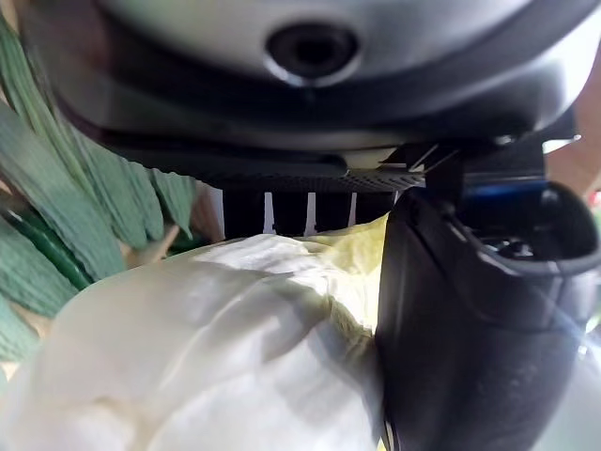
**Point to a cabbage, then give the depth in millimetres.**
(206, 348), 69 mm

**How far back from the lens is the point at (387, 141), in millimetres? Roughly is fine.**
48

